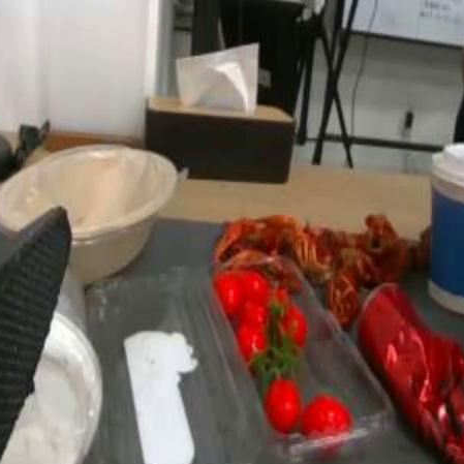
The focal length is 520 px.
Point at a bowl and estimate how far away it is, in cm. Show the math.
Position in the image: (111, 189)
Edges: (38, 162), (148, 236)
Size in pixels = √((148 - 38)² + (236 - 162)²) = 133 px
True size ≈ 13.1 cm
Depth = focal length × true size / size in pixels = 520 × 13.1 / 133 = 51.2 cm
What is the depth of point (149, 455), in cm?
33.8
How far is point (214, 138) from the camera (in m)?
0.763
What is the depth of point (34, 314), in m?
0.112
